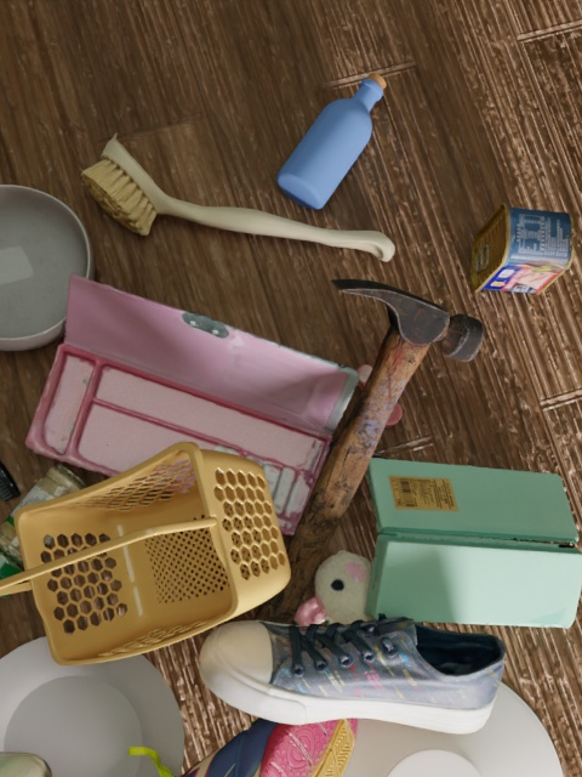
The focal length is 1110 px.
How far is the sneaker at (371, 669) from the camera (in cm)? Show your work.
Edges: (199, 663), (501, 681)
Actual size across the view ≈ 22.4 cm
Apparent size = √((501 − 199)² + (681 − 663)²) = 303 px
Depth = focal length × actual size / apparent size = 1110 × 22.4 / 303 = 82.1 cm
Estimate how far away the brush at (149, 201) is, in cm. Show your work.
Edges: (101, 156), (391, 261)
Actual size across the view ≈ 26.3 cm
Apparent size = √((391 − 101)² + (261 − 156)²) = 308 px
Depth = focal length × actual size / apparent size = 1110 × 26.3 / 308 = 94.8 cm
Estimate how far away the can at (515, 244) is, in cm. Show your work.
Edges: (470, 253), (573, 253)
Actual size across the view ≈ 8.7 cm
Apparent size = 573 − 470 = 103 px
Depth = focal length × actual size / apparent size = 1110 × 8.7 / 103 = 93.8 cm
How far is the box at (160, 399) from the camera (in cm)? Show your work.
Edges: (53, 363), (327, 452)
Actual size across the view ≈ 22.8 cm
Apparent size = √((327 − 53)² + (452 − 363)²) = 288 px
Depth = focal length × actual size / apparent size = 1110 × 22.8 / 288 = 87.9 cm
